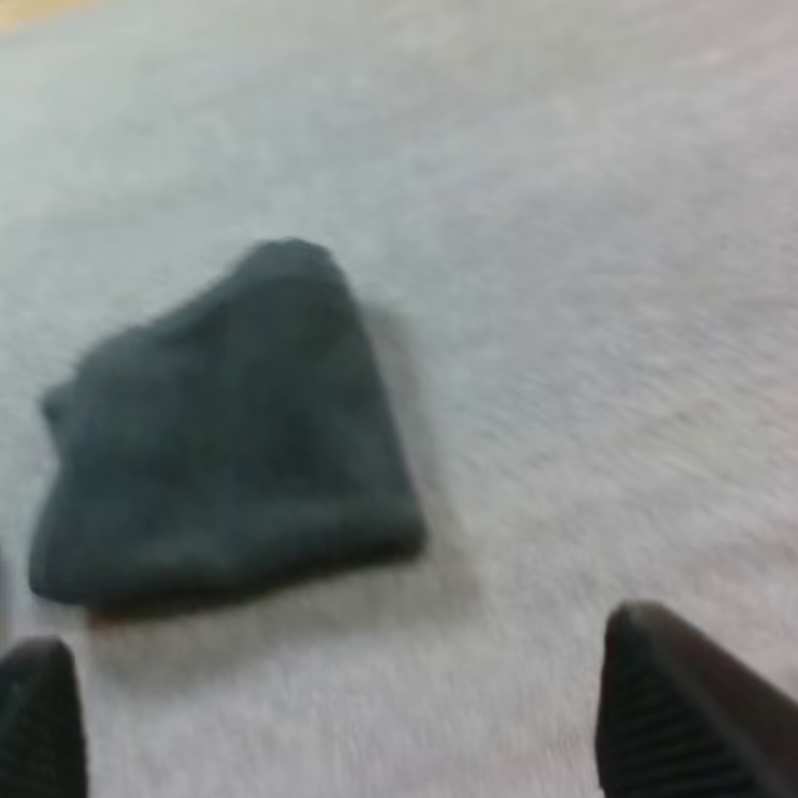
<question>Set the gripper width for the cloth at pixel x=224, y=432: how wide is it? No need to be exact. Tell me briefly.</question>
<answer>Looks like 121 mm.</answer>
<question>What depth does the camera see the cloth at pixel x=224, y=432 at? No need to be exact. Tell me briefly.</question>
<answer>Its depth is about 404 mm.</answer>
